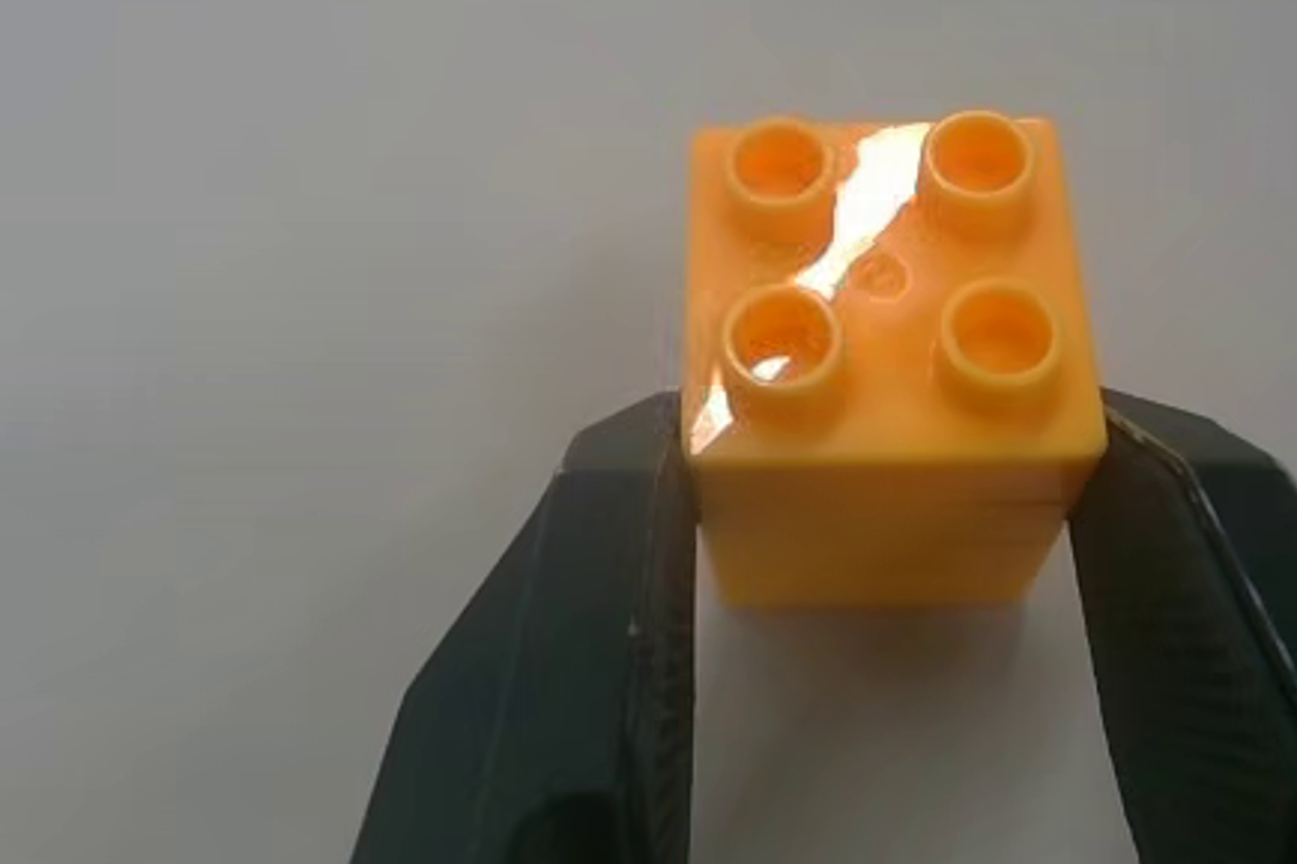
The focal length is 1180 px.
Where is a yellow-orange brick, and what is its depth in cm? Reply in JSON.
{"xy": [892, 366], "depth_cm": 8.8}
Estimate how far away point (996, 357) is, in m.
0.088
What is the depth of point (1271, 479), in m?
0.074
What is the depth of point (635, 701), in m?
0.064
